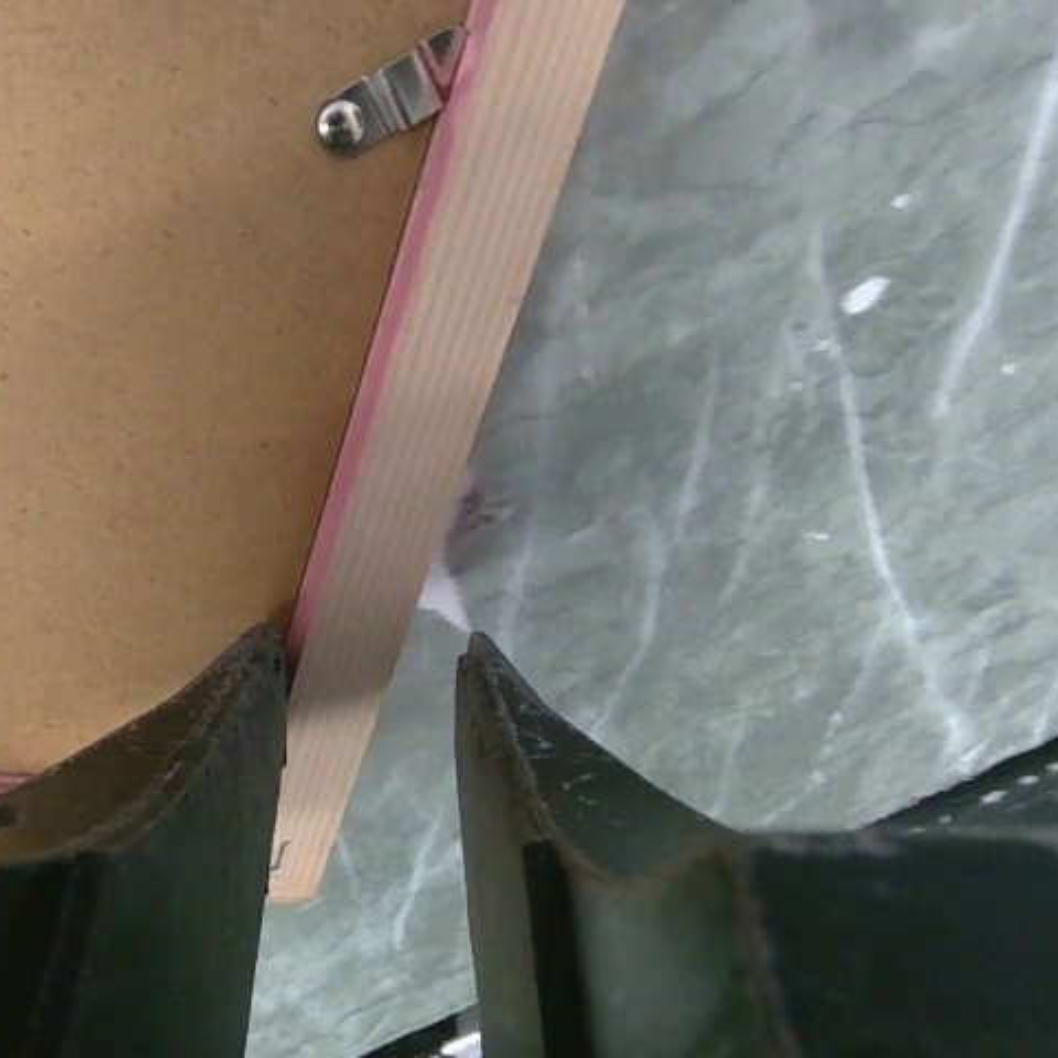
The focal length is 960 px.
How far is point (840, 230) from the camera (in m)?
0.154
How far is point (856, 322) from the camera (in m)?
0.163
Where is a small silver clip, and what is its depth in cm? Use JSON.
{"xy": [391, 100], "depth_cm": 12.0}
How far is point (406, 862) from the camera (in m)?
0.198
